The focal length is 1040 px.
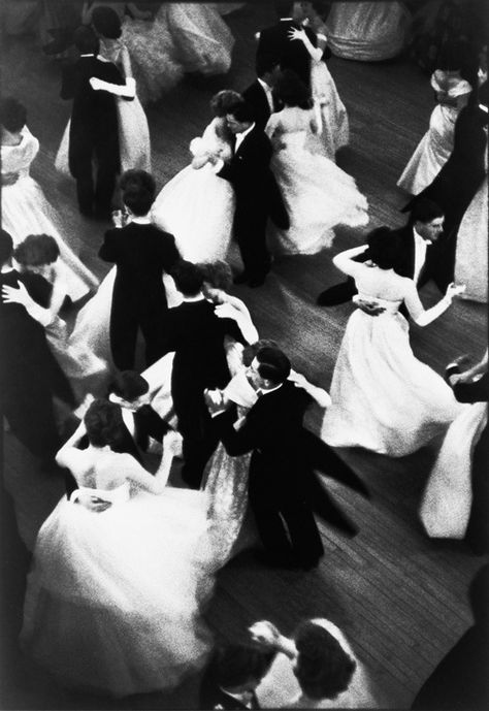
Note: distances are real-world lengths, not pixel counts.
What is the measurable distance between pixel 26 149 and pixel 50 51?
29.3 inches

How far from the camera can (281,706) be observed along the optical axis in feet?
11.4

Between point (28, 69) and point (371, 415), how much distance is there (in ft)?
9.36

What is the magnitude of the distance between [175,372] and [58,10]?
2.48m

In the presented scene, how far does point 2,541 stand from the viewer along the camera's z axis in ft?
12.4

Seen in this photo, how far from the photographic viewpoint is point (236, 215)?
5.41m

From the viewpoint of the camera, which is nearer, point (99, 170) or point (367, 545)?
point (367, 545)

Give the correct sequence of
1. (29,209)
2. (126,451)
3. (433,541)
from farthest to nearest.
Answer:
(29,209)
(433,541)
(126,451)

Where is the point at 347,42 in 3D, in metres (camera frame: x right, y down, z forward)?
(0.62, -1.88, 6.25)

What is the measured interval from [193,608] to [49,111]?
3178mm

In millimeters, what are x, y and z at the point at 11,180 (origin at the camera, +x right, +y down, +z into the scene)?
(-1143, -862, 5102)

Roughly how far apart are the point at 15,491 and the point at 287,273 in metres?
1.98

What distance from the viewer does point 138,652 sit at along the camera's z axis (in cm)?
386

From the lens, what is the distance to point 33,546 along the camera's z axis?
13.7 feet

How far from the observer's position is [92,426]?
3.57 m

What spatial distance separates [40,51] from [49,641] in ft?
11.0

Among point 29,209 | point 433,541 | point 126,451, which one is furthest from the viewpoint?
point 29,209

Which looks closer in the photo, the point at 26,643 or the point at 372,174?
the point at 26,643

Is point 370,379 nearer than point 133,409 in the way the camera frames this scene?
No

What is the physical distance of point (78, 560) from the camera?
380 centimetres

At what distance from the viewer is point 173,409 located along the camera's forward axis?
182 inches

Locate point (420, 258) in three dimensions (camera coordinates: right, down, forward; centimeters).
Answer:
(79, -44, 468)

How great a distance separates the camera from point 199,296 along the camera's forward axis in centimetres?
430
